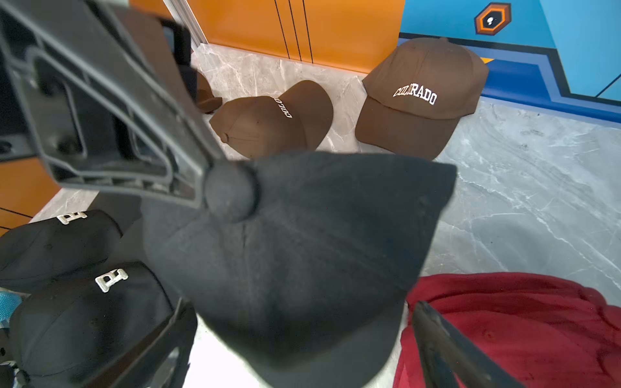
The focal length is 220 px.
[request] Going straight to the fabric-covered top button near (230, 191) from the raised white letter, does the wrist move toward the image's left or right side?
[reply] right
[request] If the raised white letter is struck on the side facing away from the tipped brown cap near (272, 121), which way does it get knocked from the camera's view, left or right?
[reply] right
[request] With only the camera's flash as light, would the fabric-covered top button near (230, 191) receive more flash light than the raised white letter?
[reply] yes
